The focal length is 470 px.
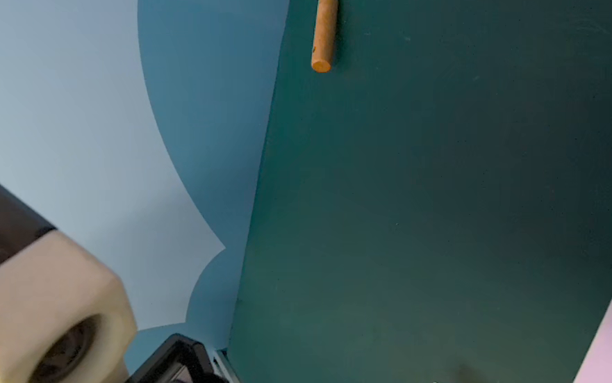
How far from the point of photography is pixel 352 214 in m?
0.45

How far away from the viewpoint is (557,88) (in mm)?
284

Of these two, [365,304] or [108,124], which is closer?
[365,304]

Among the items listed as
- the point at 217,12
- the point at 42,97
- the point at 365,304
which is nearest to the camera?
the point at 365,304

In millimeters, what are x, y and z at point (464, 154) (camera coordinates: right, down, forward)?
(109, -22, 337)

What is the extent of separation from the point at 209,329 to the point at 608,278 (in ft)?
1.87

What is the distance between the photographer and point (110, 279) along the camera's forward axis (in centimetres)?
9.6

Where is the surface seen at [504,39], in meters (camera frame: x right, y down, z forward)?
(0.127, -0.090, 0.324)

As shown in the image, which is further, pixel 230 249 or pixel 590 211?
pixel 230 249

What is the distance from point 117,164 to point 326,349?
371mm

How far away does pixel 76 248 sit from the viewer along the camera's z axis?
97 millimetres

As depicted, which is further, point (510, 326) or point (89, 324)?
point (510, 326)

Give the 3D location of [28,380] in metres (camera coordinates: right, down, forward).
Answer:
(-0.056, 0.035, 0.087)

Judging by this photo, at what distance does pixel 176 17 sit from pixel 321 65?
23.3cm

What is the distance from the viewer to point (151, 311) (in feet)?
2.17

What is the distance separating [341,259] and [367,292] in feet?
0.17

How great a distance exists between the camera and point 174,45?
63.3 centimetres

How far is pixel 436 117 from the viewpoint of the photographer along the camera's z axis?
0.37 m

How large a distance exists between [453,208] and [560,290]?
3.70 inches

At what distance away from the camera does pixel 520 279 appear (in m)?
0.28

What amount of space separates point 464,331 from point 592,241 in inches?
3.72

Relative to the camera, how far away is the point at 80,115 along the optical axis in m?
0.60

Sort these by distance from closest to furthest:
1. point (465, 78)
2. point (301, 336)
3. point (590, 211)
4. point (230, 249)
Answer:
point (590, 211) → point (465, 78) → point (301, 336) → point (230, 249)
